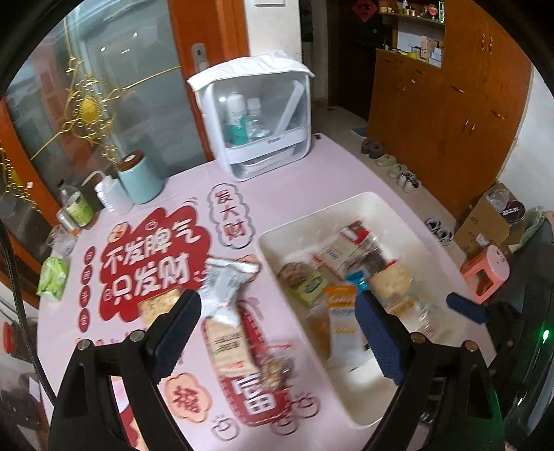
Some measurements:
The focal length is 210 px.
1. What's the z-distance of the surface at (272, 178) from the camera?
0.553 meters
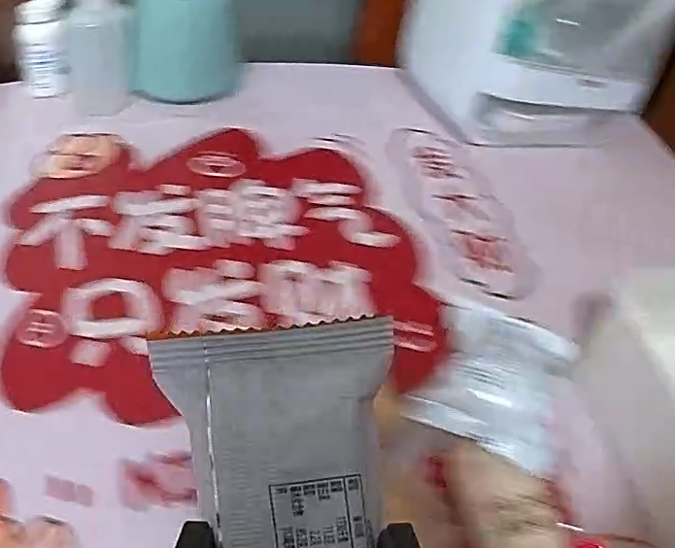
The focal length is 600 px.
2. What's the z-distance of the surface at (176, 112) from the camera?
0.561 meters
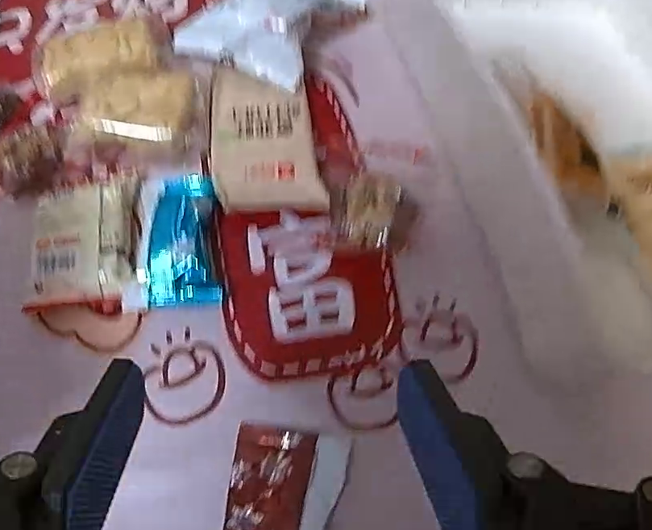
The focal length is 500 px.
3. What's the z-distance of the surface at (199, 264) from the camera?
0.238 meters
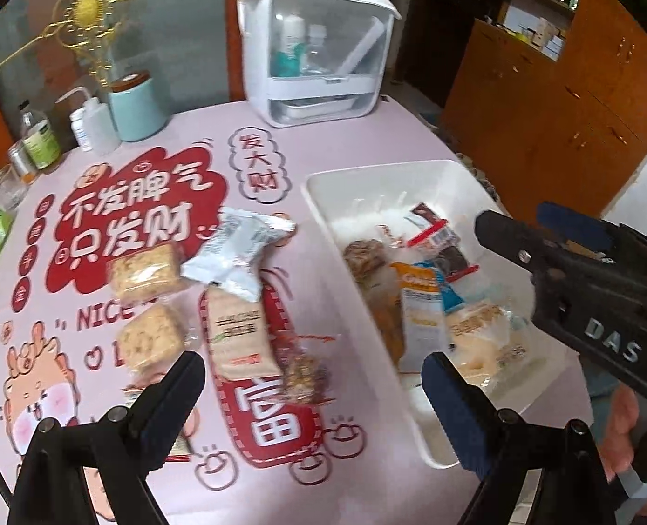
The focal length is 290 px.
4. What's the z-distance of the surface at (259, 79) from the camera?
0.421 meters
